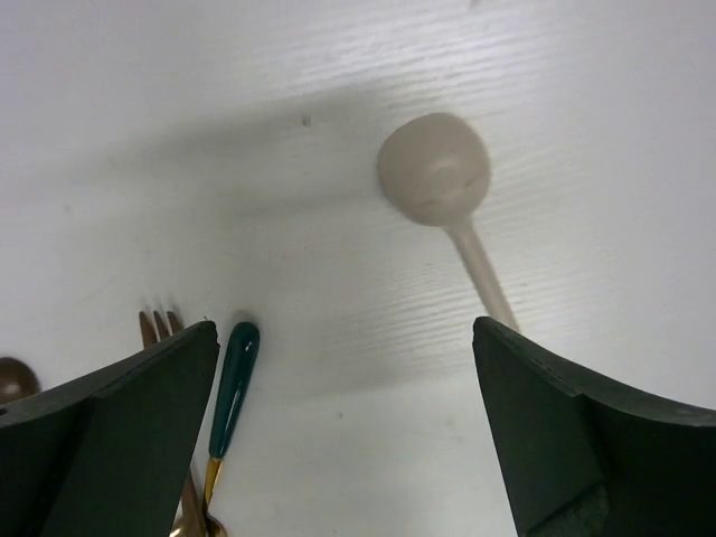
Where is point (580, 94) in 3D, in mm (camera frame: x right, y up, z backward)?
(98, 79, -195)

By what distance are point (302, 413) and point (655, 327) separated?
0.197 metres

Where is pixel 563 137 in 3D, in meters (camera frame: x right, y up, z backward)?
(0.093, 0.062, -0.201)

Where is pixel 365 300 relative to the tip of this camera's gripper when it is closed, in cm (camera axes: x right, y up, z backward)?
(0.8, 0.5, -7.6)

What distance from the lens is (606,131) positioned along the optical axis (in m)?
0.200

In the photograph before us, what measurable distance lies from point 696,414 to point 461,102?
160 mm

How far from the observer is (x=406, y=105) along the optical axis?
0.195 meters

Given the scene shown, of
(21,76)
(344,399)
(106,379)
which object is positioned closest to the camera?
(106,379)

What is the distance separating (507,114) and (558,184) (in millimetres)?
42

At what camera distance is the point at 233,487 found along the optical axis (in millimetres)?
265

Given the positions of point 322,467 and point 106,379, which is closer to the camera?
point 106,379

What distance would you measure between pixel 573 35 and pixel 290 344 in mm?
195

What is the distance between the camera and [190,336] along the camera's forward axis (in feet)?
0.419

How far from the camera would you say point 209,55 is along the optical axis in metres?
0.187

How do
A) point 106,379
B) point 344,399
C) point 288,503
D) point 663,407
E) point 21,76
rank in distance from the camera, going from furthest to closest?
point 288,503
point 344,399
point 21,76
point 106,379
point 663,407

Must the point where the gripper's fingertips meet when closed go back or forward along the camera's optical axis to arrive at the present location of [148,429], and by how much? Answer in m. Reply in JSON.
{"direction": "back", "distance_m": 0.049}

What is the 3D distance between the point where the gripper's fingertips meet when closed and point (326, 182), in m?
0.083

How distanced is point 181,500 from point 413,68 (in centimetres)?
26.7

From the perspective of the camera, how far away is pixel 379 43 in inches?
7.33

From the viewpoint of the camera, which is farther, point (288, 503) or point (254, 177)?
point (288, 503)

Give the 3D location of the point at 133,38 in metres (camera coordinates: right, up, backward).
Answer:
(-0.095, 0.098, -0.184)

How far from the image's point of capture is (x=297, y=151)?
0.658 feet

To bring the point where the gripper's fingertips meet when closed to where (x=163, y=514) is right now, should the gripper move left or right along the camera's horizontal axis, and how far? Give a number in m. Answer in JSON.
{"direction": "left", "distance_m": 0.043}

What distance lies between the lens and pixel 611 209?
0.212m

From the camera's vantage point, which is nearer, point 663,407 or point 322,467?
point 663,407

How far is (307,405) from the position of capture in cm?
24.6

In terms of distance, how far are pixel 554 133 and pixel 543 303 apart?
3.32 inches
